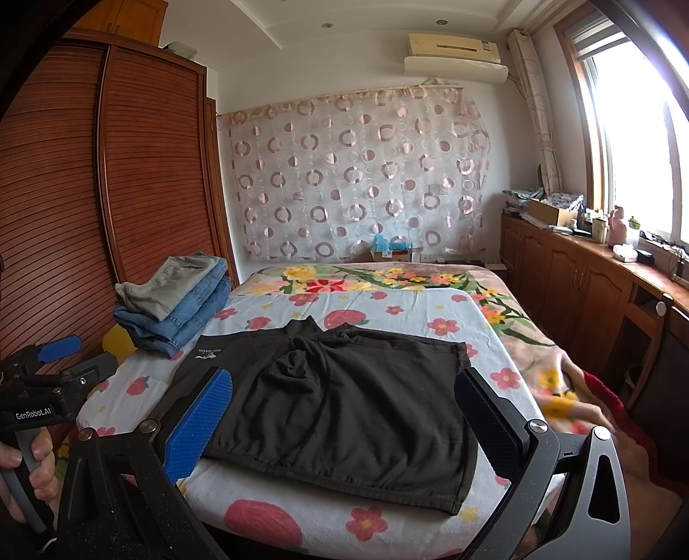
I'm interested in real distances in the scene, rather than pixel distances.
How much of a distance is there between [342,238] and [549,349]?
1.846 metres

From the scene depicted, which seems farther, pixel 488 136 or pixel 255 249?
pixel 255 249

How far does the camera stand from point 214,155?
1153 millimetres

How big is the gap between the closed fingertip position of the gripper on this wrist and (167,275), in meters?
0.423

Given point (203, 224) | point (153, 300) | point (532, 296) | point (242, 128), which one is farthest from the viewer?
point (242, 128)

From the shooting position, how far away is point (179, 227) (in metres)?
0.968

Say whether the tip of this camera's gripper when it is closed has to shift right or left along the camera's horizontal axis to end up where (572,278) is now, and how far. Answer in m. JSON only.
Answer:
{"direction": "right", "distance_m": 1.224}

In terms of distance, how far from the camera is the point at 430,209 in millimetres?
1988

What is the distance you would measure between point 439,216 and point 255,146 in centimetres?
165.9

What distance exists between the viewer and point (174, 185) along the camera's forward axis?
902mm

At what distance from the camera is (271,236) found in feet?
7.417

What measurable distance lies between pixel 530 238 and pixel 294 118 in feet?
6.646

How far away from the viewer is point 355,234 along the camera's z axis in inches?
84.91

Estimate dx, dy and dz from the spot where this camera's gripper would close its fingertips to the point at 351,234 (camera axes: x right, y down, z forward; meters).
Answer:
(0.050, -0.552, 2.030)

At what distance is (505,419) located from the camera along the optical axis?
72 millimetres

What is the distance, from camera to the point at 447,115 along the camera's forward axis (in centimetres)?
167.1

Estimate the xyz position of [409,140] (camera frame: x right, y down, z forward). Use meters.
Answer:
(0.503, -1.224, 1.811)

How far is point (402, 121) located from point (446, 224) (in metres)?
0.909

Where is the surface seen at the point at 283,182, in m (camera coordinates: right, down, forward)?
(-0.509, -0.962, 2.076)

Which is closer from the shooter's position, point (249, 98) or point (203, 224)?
point (203, 224)

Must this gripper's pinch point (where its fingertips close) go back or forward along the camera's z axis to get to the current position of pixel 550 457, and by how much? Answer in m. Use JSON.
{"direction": "back", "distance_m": 0.080}

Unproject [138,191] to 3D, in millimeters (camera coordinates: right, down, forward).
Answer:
(-749, -385, 709)

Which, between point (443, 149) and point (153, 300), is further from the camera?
point (443, 149)

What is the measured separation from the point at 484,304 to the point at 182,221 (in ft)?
4.038

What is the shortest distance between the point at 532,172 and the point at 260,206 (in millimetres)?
2405

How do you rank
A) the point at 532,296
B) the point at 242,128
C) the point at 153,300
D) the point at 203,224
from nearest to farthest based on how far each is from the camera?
the point at 153,300 → the point at 203,224 → the point at 532,296 → the point at 242,128

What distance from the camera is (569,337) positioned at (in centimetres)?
110.2
